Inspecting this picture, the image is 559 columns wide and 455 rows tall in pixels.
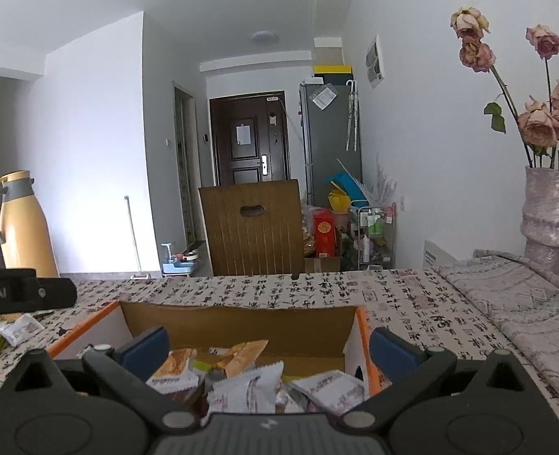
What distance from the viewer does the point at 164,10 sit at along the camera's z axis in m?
2.361

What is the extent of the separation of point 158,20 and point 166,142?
1420 mm

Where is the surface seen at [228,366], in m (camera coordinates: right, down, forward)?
(-0.047, 0.128, 0.263)

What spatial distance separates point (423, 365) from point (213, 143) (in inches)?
193.94

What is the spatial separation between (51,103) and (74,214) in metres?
1.298

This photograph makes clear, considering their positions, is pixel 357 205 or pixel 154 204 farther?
pixel 154 204

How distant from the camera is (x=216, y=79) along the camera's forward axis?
441.3 centimetres

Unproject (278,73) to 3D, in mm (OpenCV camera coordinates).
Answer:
(-5, -2395, 4368)

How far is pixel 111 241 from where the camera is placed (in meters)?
2.738

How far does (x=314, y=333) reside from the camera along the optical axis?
0.346 metres

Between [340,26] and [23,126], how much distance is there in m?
3.799

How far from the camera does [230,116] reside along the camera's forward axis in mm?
4584

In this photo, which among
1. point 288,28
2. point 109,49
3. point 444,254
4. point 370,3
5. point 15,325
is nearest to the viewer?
point 15,325

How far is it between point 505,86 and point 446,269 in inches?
15.84

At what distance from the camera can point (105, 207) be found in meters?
2.665

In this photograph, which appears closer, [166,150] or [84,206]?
[84,206]

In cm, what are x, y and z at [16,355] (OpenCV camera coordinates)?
(-42.9, 19.6, 32.9)

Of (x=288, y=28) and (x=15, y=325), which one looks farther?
(x=288, y=28)

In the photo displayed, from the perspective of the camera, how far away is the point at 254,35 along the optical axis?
3355 mm

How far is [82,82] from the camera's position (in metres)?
2.410

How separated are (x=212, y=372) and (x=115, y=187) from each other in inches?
112.33

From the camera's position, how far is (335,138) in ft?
9.584

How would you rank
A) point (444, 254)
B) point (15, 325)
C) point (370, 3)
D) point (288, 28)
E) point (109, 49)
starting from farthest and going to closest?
point (288, 28)
point (109, 49)
point (370, 3)
point (444, 254)
point (15, 325)
